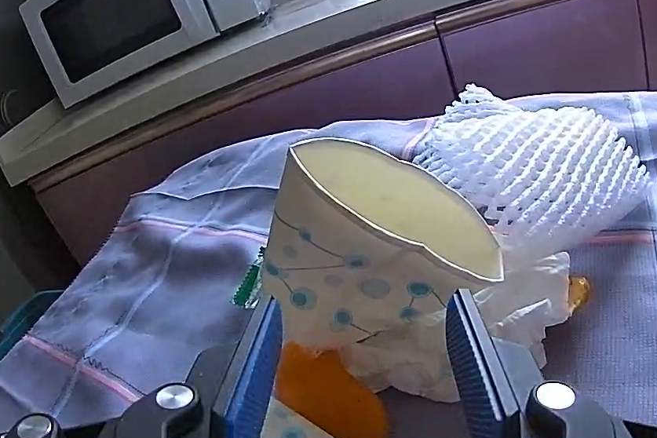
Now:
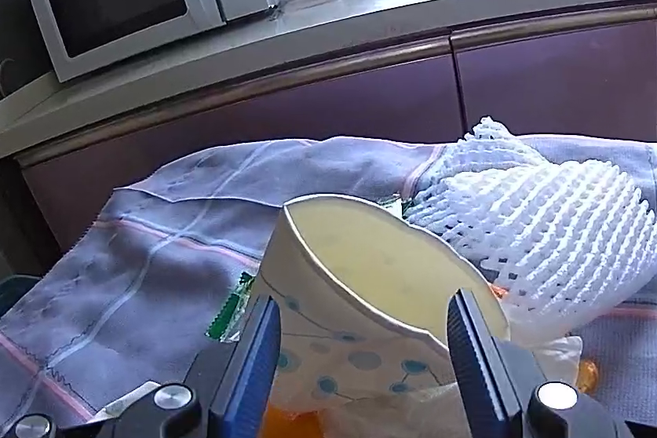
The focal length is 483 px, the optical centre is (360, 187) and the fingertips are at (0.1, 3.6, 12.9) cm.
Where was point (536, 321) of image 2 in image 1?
[525, 243]
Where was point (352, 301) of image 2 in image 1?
[355, 220]
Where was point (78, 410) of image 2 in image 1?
[118, 390]
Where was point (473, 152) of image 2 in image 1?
[459, 112]
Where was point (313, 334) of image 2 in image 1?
[325, 265]
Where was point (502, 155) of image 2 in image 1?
[485, 110]
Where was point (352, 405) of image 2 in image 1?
[368, 340]
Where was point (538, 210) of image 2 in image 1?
[518, 149]
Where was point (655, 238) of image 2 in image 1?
[634, 169]
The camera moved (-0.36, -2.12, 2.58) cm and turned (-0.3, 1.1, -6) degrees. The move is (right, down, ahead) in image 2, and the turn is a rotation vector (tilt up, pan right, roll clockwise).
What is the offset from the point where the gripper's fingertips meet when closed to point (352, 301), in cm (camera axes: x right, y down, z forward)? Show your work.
Same point in image 1: (355, 220)
Lens distortion: small
Without the rotation = (355, 220) rotated by (0.3, -1.1, 6) degrees = (342, 216)
Parallax in y = 216 − 301 = -85 px
Pixels from centre = 216 − 187 = 29 px
Depth = (focal length × move down − pixels from centre × move ahead) ÷ parallax = (483 × (-2.12) − 29 × 2.58) ÷ (-85) = (-1023.96 − 74.82) ÷ (-85) = -1098.78 ÷ (-85) = 12.9 cm
Right of the camera = (x − centre x) × depth ÷ focal length = (352 − 360) × 12.9 ÷ 483 = -0.2 cm
Down from the camera = (y − centre y) × depth ÷ focal length = (301 − 187) × 12.9 ÷ 483 = 3.0 cm
From the fingertips = (right, down, depth) − fingertips = (-0.2, 3.0, 12.9) − (0.1, 3.6, 12.9) = (-0.3, -0.6, 0.0) cm
Between the fingers? yes
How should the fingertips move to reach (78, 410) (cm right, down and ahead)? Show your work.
Same point in image 1: (118, 390)
Lens distortion: too large to triangulate
Depth by eye ≈ 21.5 cm
Right of the camera ≈ -15.8 cm
Down from the camera ≈ 12.5 cm
From the fingertips = (right, down, depth) − fingertips = (-15.8, 12.5, 21.5) − (0.1, 3.6, 12.9) = (-15.9, 8.9, 8.6) cm
Between the fingers? no
